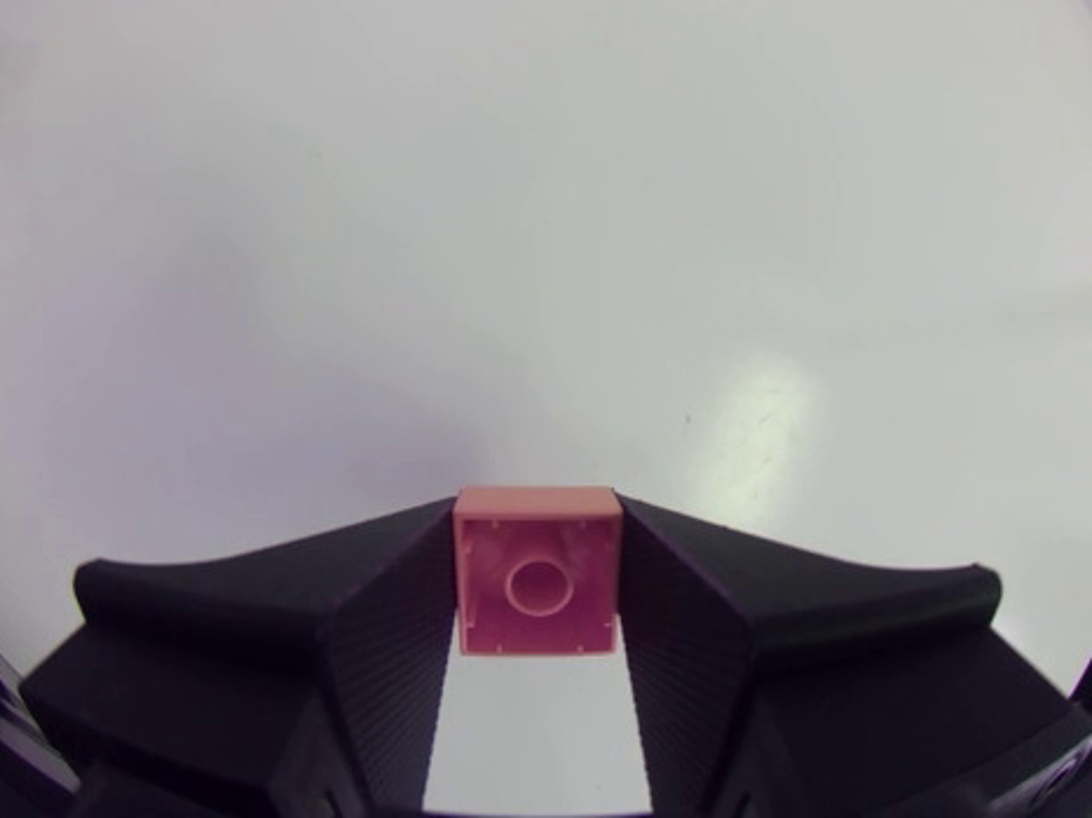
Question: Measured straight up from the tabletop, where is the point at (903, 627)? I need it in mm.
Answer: 130 mm

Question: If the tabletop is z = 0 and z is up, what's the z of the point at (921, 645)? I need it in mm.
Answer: 130 mm

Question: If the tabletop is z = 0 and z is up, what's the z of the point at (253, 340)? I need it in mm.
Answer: 0 mm

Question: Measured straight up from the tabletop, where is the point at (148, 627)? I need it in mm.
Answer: 125 mm

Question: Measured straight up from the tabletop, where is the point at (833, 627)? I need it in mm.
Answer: 129 mm

